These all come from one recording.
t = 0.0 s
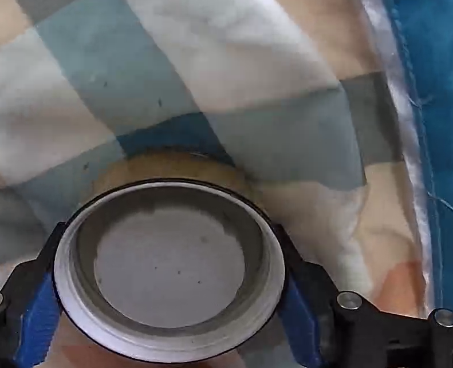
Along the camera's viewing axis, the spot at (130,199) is 10.6 centimeters out.
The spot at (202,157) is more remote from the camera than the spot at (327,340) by 4.4 centimeters.
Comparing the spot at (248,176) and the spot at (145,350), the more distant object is the spot at (248,176).
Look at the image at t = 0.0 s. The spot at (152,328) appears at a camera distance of 11.7 centimeters.
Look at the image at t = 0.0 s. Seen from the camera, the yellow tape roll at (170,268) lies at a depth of 11.3 centimeters.
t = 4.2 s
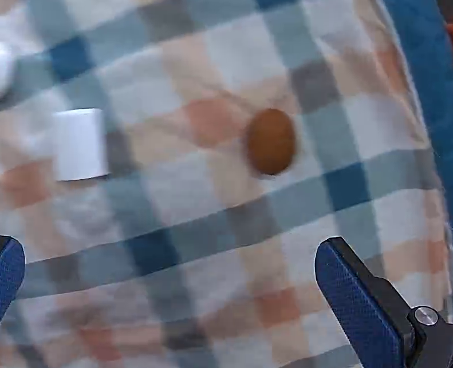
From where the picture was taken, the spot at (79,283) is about 24.8 centimeters away.
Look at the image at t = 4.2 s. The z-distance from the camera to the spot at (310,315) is 26.7 centimeters.
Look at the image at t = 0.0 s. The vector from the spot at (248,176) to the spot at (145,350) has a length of 7.4 centimeters.
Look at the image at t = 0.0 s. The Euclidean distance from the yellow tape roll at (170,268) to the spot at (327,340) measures 5.6 centimeters.
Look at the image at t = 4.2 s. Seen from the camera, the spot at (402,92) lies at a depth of 22.7 centimeters.
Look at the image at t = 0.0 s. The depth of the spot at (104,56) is 10.9 centimeters.
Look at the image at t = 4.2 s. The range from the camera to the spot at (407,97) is 22.7 centimeters.
